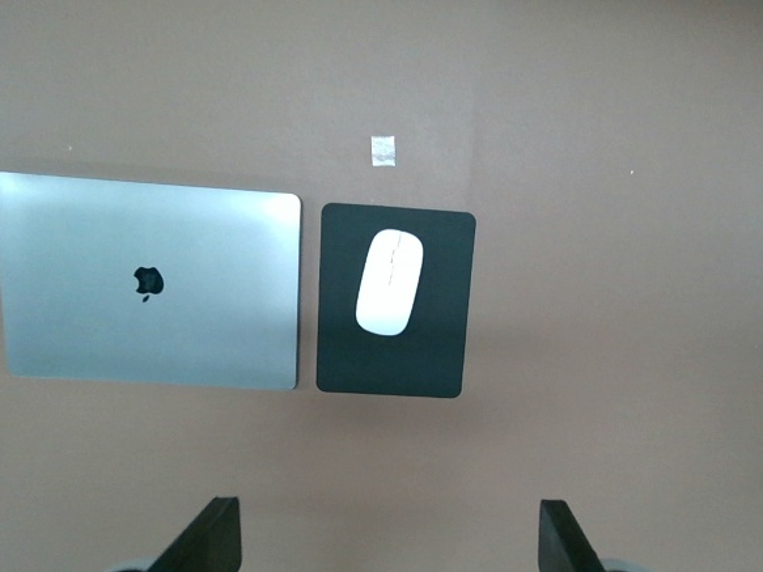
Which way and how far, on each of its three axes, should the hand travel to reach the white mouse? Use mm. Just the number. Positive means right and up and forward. [-24, 68, 371]
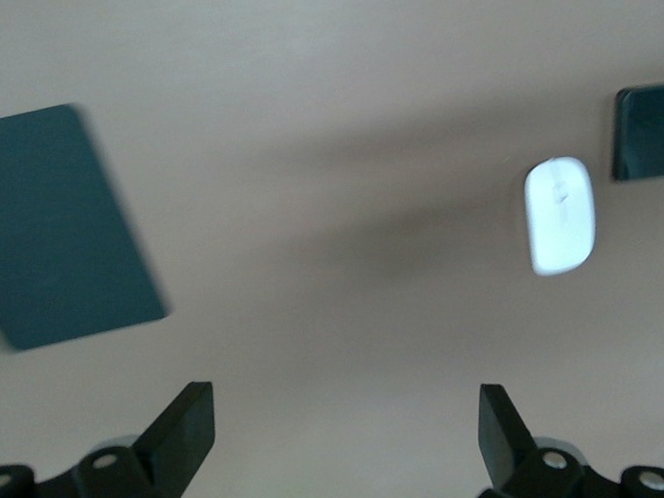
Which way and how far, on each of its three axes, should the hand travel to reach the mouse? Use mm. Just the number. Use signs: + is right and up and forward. [181, 46, 259]
